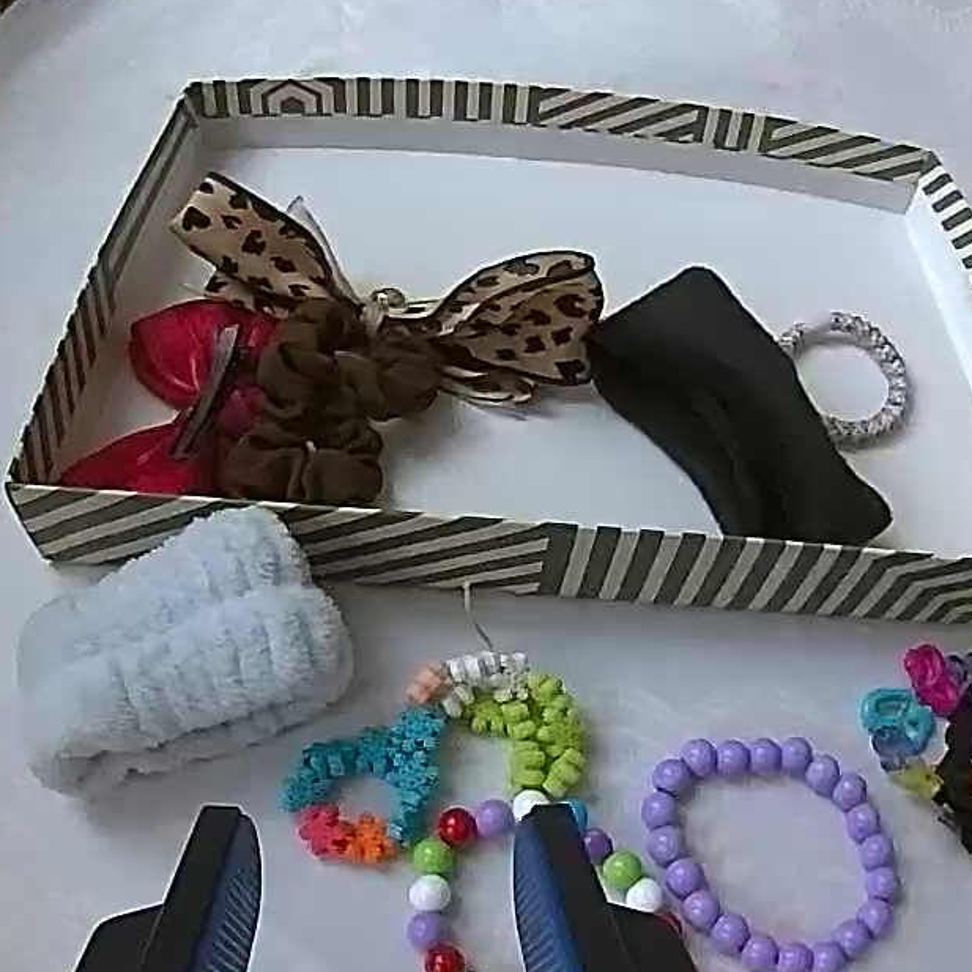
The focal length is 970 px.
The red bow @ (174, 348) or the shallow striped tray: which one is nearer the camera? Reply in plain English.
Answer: The red bow @ (174, 348) and the shallow striped tray differ in depth, and the closer of them is the shallow striped tray.
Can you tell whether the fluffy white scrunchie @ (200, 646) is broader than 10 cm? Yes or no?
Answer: no
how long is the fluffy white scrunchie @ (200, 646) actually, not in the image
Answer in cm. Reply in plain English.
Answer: At full length, the fluffy white scrunchie @ (200, 646) measures close to 7.8 cm.
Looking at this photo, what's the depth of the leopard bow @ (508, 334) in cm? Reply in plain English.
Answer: The estimated depth of the leopard bow @ (508, 334) from the camera is 30.3 cm.
